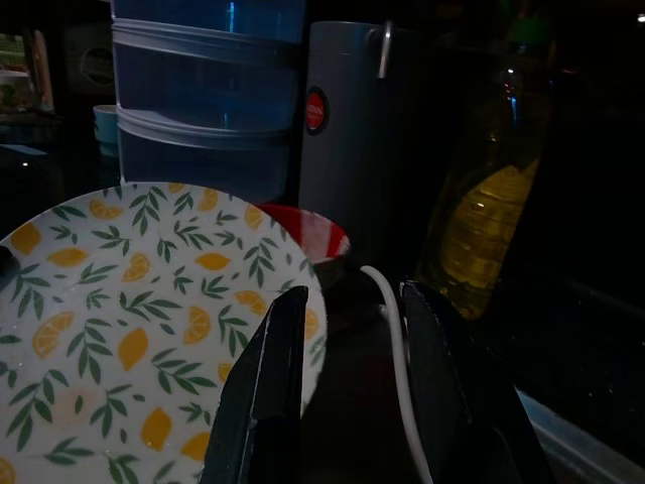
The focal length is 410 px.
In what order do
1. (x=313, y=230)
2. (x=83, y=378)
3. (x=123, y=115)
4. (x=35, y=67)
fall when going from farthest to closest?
(x=35, y=67)
(x=123, y=115)
(x=313, y=230)
(x=83, y=378)

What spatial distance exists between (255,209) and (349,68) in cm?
17.3

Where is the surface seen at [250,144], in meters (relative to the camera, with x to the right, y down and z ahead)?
(-0.082, -0.104, 0.464)

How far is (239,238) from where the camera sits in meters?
0.27

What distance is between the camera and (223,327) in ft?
0.76

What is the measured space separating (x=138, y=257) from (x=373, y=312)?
0.24 m

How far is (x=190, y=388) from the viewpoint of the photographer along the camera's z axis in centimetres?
20.6

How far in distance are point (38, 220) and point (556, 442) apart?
0.36m

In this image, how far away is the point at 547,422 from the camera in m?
0.28

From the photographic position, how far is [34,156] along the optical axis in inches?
26.04

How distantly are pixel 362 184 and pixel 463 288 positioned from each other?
0.448ft

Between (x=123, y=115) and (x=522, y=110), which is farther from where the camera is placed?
(x=123, y=115)

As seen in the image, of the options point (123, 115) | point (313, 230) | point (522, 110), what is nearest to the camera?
point (522, 110)

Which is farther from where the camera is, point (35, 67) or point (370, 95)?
point (35, 67)

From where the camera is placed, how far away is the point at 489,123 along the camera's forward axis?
0.33m

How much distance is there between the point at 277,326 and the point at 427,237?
333 millimetres

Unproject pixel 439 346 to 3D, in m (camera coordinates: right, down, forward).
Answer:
(0.025, 0.023, 0.083)

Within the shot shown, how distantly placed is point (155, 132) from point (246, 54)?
0.14 metres

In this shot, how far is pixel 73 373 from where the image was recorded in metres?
0.20

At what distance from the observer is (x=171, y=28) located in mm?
456

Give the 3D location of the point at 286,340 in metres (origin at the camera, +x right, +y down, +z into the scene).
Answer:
(-0.007, 0.022, 0.083)

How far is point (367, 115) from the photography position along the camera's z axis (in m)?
0.37

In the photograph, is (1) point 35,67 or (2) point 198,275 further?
(1) point 35,67
